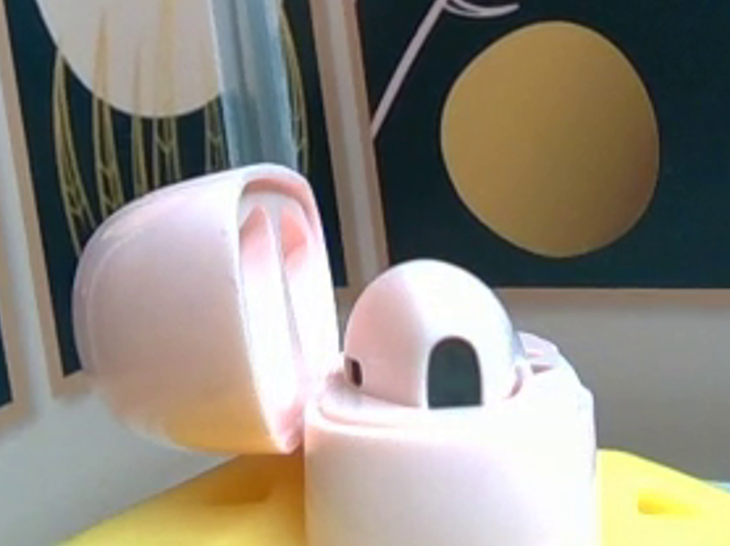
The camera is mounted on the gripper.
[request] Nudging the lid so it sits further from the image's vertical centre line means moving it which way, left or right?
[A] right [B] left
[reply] [B]
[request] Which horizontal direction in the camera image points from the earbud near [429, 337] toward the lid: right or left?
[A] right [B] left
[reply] [B]
